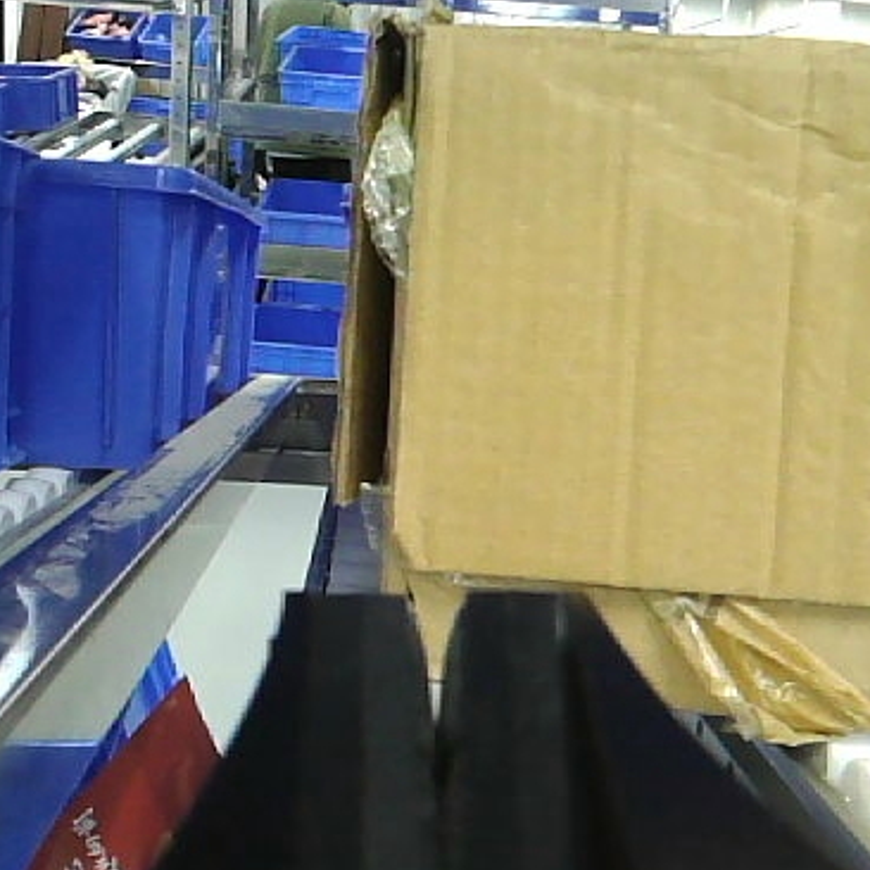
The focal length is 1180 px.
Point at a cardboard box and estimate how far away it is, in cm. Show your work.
Position in the image: (792, 300)
Opposite edges: (761, 736), (779, 38)
Size in the image = sqrt((779 - 761)**2 + (736 - 38)**2) = 698 px
Actual size ~ 18.9 cm
Distance = focal length * actual size / size in the image = 1180 * 18.9 / 698 = 32.0 cm
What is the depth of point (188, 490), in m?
0.487
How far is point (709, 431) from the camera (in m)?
0.323
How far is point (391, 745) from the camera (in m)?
0.087
